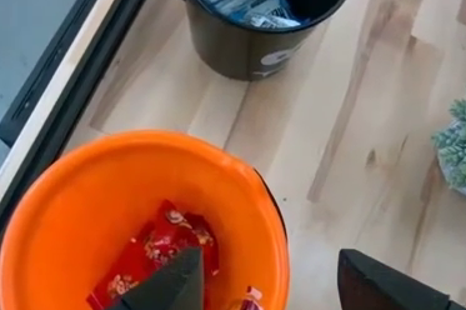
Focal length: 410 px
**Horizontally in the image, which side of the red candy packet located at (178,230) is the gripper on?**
right

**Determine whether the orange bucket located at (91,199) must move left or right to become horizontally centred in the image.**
right

